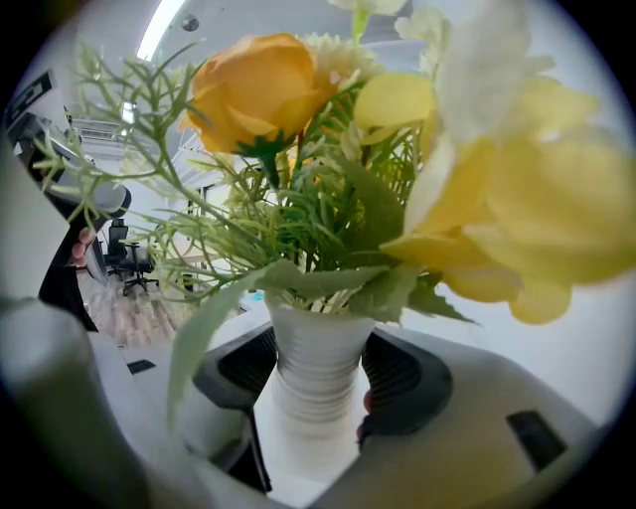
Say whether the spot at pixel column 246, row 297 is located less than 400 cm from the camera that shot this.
yep
